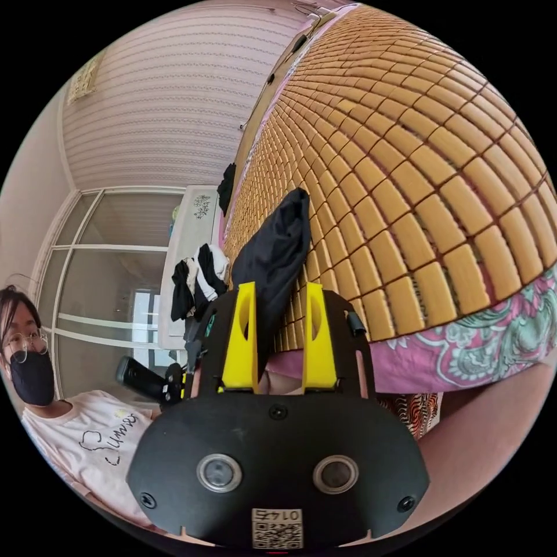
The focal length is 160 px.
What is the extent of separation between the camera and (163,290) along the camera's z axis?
131.2cm

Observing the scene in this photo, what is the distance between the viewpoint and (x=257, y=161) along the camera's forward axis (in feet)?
1.89

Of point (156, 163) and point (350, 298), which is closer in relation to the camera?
point (350, 298)

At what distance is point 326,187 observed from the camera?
192mm

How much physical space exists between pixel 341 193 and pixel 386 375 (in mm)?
198

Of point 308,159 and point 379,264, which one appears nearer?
point 379,264

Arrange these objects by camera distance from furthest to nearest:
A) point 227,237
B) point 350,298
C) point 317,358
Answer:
point 227,237
point 350,298
point 317,358

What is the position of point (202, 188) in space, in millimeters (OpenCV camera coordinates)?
(-1036, -1290, 1841)

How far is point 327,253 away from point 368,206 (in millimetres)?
74

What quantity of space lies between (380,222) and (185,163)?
2390 mm

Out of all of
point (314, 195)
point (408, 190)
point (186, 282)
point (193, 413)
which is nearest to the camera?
point (193, 413)

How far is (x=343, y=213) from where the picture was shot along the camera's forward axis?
0.17 meters

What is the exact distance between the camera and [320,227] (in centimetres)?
20.5

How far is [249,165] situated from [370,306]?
916 mm

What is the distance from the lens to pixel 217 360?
6.6cm

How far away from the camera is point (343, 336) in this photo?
0.08m

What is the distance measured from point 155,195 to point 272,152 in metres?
2.27

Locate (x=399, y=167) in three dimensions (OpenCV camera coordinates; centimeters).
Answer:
(10.6, -10.3, 9.8)

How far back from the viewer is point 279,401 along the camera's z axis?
0.05 metres

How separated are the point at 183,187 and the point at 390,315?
2639mm

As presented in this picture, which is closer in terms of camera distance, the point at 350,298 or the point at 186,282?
the point at 350,298

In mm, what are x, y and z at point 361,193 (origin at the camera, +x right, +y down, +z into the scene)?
(85, -94, 142)

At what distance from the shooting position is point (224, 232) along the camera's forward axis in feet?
4.79
